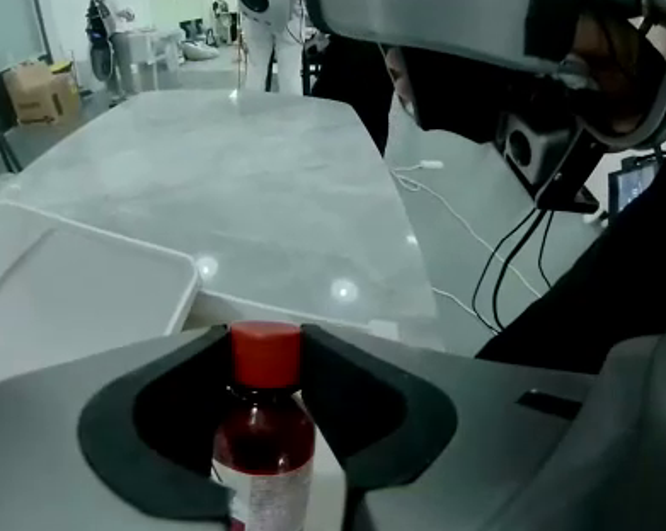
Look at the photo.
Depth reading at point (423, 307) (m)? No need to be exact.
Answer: ~0.29 meters
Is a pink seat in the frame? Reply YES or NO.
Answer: NO
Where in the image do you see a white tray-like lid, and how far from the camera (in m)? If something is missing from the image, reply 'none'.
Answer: (40, 303), 0.16 meters
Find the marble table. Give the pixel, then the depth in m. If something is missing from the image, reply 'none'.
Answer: (242, 177), 0.36 meters
